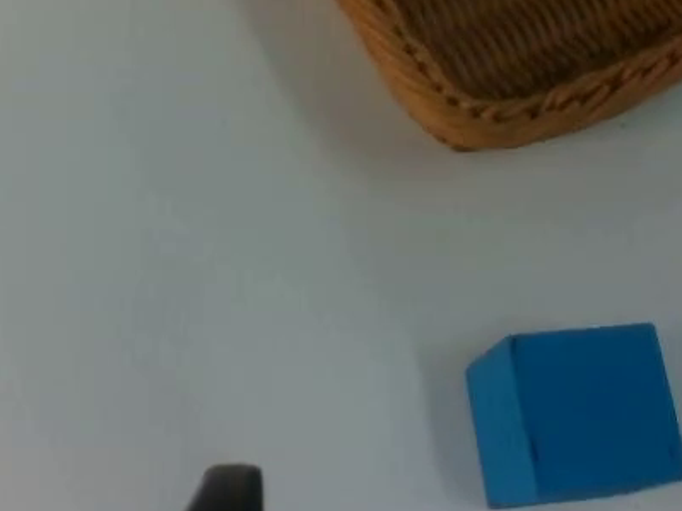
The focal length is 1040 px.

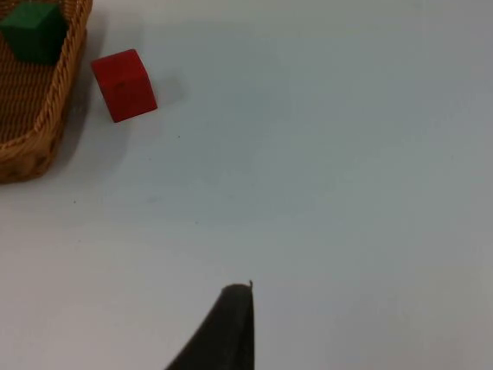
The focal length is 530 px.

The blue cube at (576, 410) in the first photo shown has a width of 64 millimetres.
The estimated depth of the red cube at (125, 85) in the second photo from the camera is 535 millimetres.
